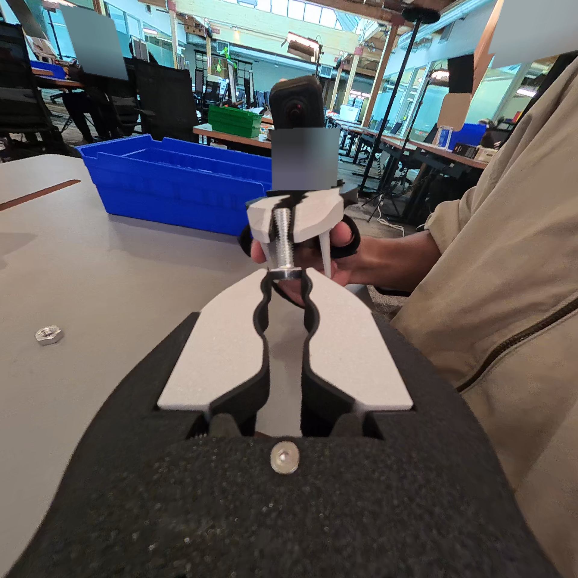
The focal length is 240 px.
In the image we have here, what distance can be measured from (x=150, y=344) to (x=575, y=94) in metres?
0.454

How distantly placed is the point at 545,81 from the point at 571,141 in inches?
25.15

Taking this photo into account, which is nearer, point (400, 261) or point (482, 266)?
point (482, 266)

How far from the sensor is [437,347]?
0.939 ft

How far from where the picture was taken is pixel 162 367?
72 millimetres

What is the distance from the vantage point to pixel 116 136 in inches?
125.25

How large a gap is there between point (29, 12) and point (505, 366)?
4.732 meters

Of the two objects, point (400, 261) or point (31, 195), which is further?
point (31, 195)

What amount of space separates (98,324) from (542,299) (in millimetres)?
415

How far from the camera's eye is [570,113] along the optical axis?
220 millimetres

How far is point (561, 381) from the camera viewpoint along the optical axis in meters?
0.187

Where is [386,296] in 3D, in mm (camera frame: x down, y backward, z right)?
(16, -499, 201)

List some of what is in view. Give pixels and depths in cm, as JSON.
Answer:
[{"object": "grey table", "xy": [93, 281], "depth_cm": 29.0}, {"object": "blue bin", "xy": [175, 187], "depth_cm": 38.3}, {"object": "bolt", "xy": [282, 237], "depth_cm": 13.0}, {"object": "loose nut", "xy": [49, 335], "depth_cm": 21.9}]

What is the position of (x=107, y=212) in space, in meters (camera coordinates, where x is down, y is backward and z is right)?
(-0.135, -0.429, -0.322)

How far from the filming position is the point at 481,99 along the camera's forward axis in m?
4.047

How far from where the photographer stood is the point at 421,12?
2.530 m

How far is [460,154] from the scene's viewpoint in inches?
73.31

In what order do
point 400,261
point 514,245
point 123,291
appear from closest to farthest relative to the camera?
point 514,245, point 123,291, point 400,261
